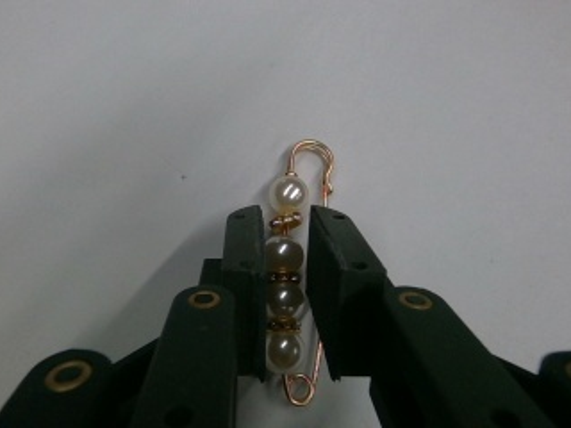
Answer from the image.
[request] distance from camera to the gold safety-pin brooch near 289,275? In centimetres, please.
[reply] 9.8 centimetres
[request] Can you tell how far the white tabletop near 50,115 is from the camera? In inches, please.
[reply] 4.7 inches
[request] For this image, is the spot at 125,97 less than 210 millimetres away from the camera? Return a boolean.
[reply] true
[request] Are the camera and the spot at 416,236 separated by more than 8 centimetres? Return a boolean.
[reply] true
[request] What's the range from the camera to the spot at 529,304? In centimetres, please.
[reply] 12.5 centimetres
